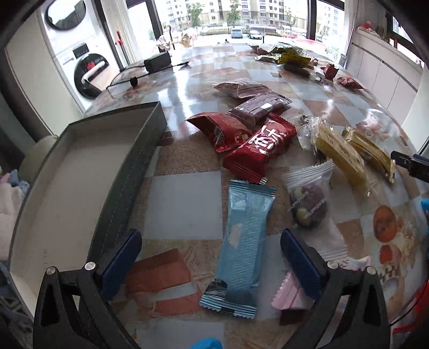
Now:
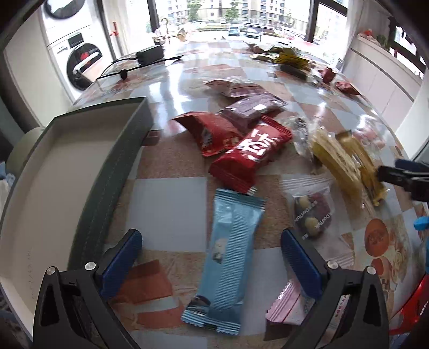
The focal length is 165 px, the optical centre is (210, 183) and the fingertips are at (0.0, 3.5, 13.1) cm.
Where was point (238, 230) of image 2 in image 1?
[251, 217]
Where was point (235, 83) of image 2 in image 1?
[242, 84]
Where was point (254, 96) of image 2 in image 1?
[260, 96]
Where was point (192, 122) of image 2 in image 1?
[204, 122]
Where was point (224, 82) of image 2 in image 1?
[231, 84]
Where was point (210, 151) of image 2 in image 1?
[222, 147]
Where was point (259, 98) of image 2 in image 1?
[264, 97]
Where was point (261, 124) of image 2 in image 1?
[268, 121]
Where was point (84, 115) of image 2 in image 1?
[98, 121]
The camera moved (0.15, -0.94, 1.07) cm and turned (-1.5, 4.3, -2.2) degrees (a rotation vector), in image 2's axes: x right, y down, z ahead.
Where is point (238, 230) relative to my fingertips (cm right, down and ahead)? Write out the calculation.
Match in image 1: (251, 217)
Lens distortion: small
Corrected for the turn = (251, 217) rotated by (1.5, -4.3, 2.2) degrees = (237, 213)
Shift in y = 213 - 230 = -17 px
Pixels from centre = 213 - 183 = 30 px
Depth = (focal length × move down - pixels from centre × move ahead) / shift = (165 × (-0.94) - 30 × 1.07) / (-17) = (-155.1 - 32.1) / (-17) = -187.2 / (-17) = 11.0 cm
Right of the camera ≈ 1.9 cm
Down from the camera ≈ 3.3 cm
From the fingertips = (right, down, depth) - fingertips = (1.9, 3.3, 11.0) - (0.0, 3.5, 13.1) = (1.9, -0.2, -2.1) cm
If I closed now, would that point be between the fingertips? yes
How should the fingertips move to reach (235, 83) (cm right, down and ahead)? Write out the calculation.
Match in image 1: (242, 84)
Lens distortion: too large to triangulate
Depth ≈ 17.8 cm
Right of the camera ≈ 3.1 cm
Down from the camera ≈ -12.6 cm
From the fingertips = (right, down, depth) - fingertips = (3.1, -12.6, 17.8) - (0.0, 3.5, 13.1) = (3.1, -16.1, 4.7) cm
If I closed now, would that point be between the fingertips? no
